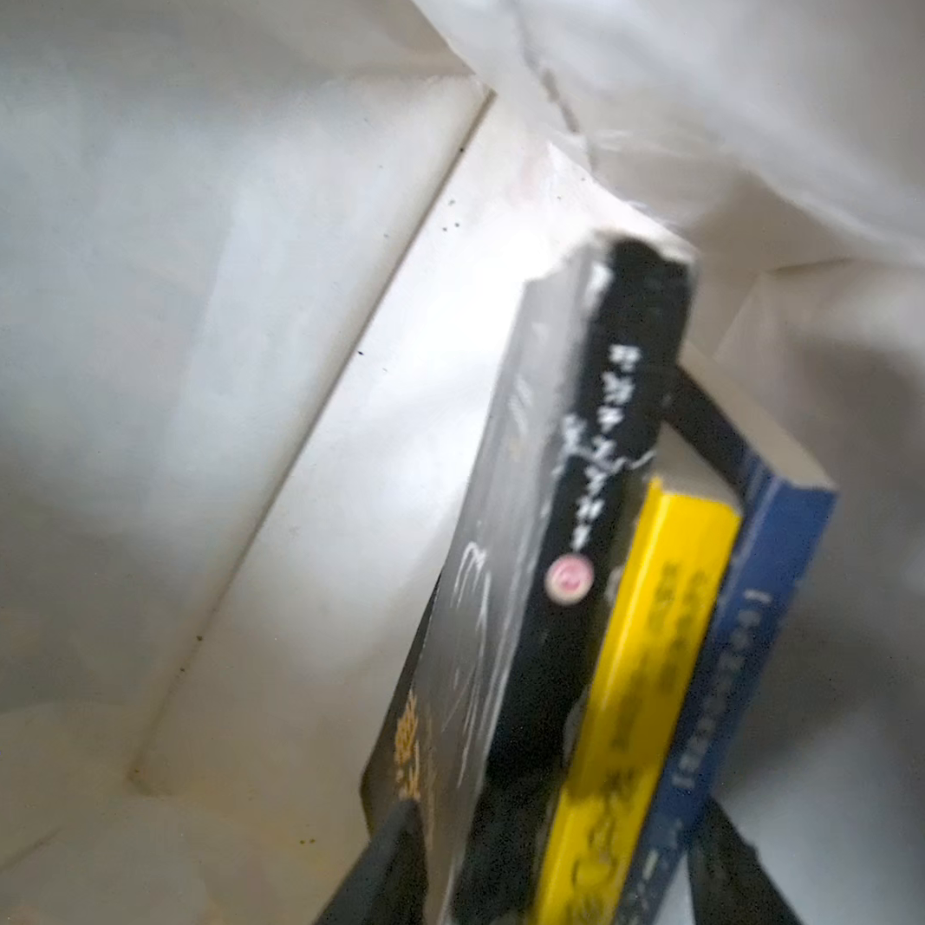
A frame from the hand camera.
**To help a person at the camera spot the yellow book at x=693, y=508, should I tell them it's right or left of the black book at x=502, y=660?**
right

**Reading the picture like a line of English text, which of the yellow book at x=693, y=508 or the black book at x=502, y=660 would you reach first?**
the black book

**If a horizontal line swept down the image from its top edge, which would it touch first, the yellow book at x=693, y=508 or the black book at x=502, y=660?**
the yellow book

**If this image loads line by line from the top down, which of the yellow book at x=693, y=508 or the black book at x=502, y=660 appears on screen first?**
the yellow book

